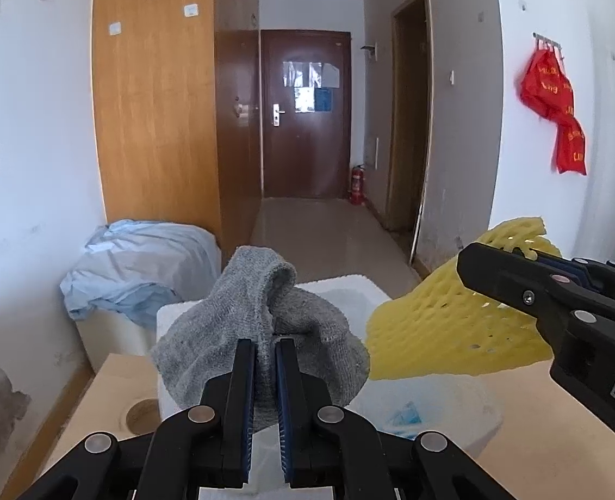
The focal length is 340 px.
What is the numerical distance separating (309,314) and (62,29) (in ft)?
4.86

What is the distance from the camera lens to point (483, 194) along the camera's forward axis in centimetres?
147.5

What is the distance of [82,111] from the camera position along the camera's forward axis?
1109mm

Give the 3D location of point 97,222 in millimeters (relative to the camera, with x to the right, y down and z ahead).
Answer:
(-953, -134, 1308)

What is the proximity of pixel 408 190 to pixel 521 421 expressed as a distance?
2730 millimetres

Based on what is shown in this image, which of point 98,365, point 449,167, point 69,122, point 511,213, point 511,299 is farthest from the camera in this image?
point 449,167

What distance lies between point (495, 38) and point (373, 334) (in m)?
1.65

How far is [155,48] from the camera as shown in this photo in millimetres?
1127

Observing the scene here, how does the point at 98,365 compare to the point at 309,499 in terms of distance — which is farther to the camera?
the point at 98,365

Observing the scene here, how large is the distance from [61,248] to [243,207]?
1319 millimetres

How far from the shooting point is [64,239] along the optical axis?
105.7 cm

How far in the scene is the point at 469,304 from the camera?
0.420ft

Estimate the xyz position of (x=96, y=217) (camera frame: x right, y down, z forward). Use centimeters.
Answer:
(-95.7, -15.9, 130.8)

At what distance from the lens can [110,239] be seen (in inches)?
50.92

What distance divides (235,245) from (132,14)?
135.1 cm

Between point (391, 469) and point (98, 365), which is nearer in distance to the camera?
point (391, 469)

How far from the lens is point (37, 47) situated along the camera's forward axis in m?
0.72

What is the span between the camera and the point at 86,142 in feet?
3.85

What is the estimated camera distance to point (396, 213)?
296.7cm

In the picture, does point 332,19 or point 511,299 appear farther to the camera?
point 332,19

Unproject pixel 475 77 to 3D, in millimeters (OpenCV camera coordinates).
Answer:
(884, -872, 1391)

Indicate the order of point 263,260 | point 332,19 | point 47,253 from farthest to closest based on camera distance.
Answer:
point 332,19 → point 47,253 → point 263,260

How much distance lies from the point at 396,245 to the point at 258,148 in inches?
65.31
